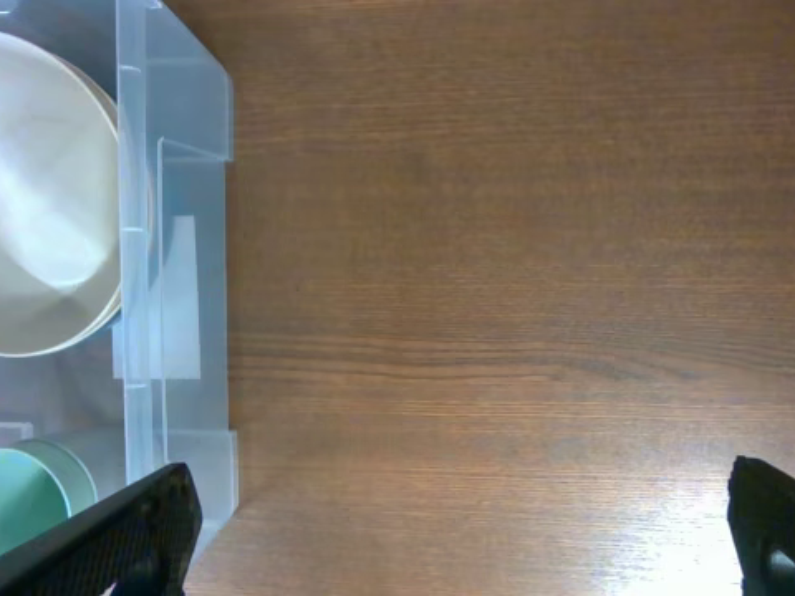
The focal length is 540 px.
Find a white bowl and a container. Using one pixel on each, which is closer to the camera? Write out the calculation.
White bowl: at (22, 250), depth: about 39.2 cm
Container: at (136, 381), depth: about 27.6 cm
Comparison: 27.6 < 39.2
Closer: container
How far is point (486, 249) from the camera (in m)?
0.392
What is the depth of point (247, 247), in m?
0.406
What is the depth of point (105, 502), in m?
0.077
